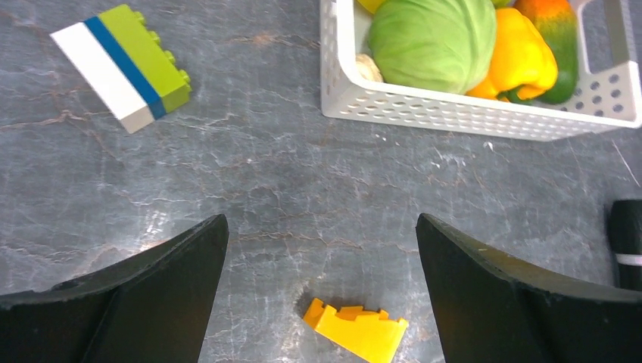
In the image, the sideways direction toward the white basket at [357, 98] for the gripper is right.
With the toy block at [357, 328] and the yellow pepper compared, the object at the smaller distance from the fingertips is the toy block.
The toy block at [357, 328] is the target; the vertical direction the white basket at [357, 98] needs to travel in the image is down.
